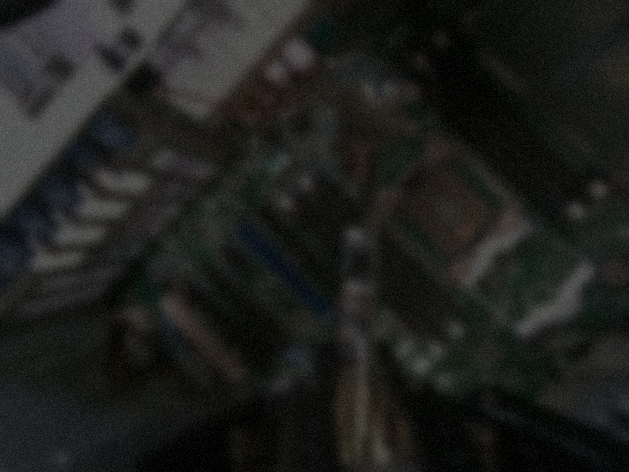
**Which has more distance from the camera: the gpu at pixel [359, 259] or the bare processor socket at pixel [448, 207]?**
the bare processor socket

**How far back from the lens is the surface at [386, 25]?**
approx. 302 millimetres

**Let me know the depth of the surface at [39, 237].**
approx. 219 millimetres

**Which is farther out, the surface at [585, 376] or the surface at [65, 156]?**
the surface at [585, 376]

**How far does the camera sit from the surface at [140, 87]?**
approx. 185 millimetres

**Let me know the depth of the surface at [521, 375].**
approx. 298 millimetres

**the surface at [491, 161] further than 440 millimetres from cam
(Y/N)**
N

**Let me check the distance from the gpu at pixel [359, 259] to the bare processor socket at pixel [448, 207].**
approx. 169 millimetres

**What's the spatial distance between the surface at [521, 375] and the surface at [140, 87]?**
approx. 304 millimetres

